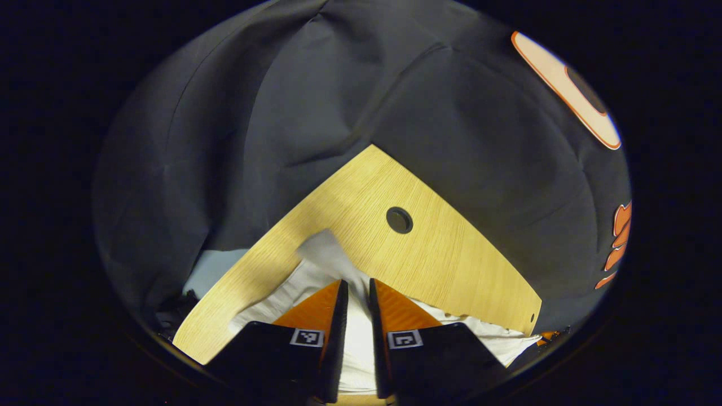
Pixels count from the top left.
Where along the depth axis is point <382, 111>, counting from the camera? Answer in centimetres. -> 30 centimetres
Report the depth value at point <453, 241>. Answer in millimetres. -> 356 millimetres
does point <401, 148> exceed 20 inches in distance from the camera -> no
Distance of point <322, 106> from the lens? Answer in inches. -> 11 inches
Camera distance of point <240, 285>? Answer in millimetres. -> 167 millimetres
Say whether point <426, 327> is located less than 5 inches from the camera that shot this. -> yes
